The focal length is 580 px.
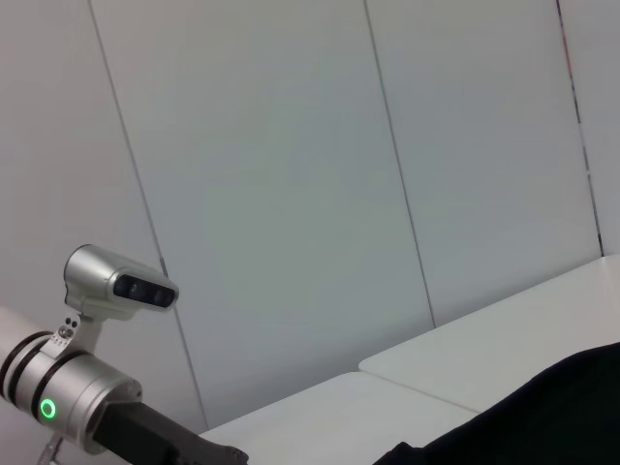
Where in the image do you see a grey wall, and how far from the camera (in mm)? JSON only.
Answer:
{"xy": [291, 175], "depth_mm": 855}

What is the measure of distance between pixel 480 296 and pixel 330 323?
0.29 metres

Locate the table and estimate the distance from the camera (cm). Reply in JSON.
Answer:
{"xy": [466, 367], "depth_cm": 74.6}

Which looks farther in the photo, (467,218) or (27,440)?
(467,218)

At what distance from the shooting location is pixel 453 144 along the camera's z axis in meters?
0.97

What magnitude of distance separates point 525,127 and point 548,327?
0.38 meters

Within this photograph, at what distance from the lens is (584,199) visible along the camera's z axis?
109.4 centimetres

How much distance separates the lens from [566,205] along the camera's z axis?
1078 mm

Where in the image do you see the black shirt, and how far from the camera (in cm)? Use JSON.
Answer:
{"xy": [552, 417], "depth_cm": 56.9}

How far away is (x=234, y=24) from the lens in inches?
31.95

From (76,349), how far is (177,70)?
1.404 ft

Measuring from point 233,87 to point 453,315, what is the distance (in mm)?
512

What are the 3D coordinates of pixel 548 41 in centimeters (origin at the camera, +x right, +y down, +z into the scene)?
(40.9, -34.0, 103.9)

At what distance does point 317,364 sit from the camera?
34.74 inches

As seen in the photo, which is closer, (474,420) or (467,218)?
(474,420)

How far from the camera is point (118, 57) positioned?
0.75 m

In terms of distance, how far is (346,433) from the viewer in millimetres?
648

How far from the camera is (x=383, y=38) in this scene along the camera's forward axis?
909 millimetres

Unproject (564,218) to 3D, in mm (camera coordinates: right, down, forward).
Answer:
(453, -30, 1077)

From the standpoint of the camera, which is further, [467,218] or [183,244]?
[467,218]
